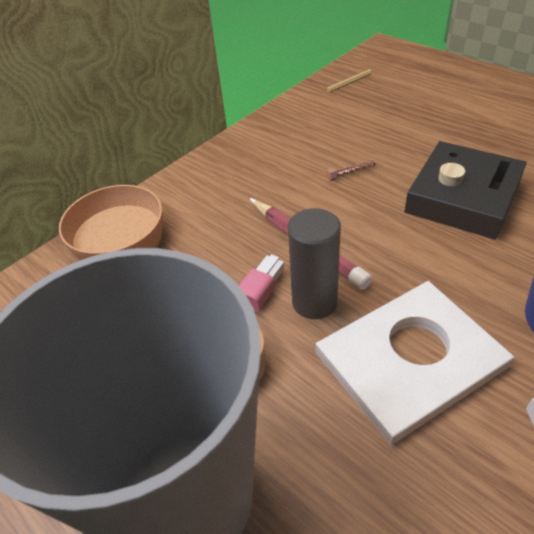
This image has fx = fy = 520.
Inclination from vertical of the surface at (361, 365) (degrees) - 90 degrees
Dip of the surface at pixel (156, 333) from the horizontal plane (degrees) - 84 degrees
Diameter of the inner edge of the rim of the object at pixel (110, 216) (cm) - 6.4 cm
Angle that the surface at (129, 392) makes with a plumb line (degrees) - 7 degrees
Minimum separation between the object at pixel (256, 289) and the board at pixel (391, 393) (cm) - 4.1 cm
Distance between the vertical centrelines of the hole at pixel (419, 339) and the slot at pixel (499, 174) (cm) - 14.2 cm
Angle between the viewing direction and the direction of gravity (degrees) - 43 degrees
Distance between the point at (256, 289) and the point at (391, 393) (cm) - 9.3 cm
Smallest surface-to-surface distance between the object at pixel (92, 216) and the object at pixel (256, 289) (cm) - 6.8 cm
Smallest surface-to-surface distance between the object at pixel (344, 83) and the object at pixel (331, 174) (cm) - 11.2 cm
